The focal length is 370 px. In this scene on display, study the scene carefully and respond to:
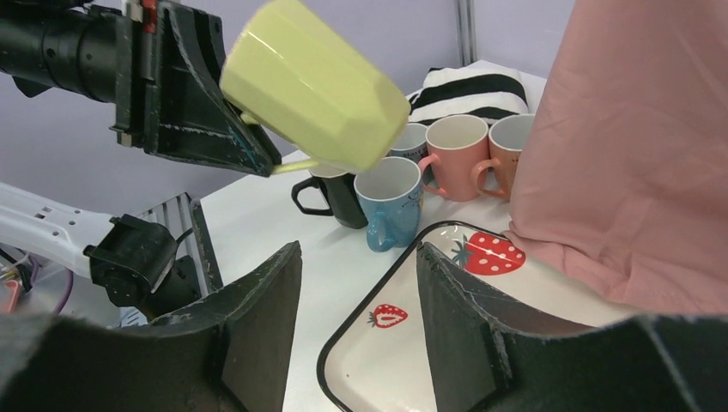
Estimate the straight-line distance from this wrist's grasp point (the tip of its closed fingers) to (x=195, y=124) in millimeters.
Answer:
171

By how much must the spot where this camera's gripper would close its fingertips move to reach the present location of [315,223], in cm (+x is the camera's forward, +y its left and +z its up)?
(43.1, 7.1, -0.9)

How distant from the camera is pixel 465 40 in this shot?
868 mm

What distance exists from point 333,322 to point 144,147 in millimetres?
281

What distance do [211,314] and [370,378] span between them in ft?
1.11

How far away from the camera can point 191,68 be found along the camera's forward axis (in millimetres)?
233

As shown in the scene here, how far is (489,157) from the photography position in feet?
1.57

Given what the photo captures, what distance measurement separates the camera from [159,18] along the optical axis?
0.22 m

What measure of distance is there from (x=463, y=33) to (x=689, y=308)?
728mm

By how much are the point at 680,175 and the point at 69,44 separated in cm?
49.6

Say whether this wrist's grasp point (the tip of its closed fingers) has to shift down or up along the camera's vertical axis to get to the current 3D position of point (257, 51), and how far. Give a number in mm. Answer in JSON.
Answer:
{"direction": "up", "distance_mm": 107}

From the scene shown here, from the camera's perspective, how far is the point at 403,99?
24.2cm

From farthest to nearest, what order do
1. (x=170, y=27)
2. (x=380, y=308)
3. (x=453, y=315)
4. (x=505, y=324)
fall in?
1. (x=380, y=308)
2. (x=170, y=27)
3. (x=453, y=315)
4. (x=505, y=324)

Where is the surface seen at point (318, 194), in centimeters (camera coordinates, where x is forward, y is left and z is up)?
(63.1, 7.3, 2.2)

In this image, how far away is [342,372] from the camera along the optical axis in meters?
0.39

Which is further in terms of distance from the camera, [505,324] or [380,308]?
[380,308]

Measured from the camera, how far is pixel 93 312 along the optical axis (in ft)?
1.83

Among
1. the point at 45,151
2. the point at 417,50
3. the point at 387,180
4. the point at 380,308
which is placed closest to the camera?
the point at 380,308

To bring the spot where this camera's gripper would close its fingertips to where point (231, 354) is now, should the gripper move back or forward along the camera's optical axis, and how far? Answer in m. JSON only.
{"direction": "back", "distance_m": 0.080}

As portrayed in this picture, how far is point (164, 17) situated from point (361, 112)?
0.13 metres

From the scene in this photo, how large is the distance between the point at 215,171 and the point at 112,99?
20.56 inches

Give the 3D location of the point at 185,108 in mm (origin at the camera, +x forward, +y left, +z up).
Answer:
(250, 120, 67)

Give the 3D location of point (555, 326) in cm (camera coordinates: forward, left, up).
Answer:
(6.6, -3.4, -2.1)

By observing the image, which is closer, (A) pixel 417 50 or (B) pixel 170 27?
(B) pixel 170 27

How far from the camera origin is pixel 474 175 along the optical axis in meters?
0.46

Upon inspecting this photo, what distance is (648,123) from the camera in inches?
11.95

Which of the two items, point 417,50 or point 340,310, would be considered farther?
point 417,50
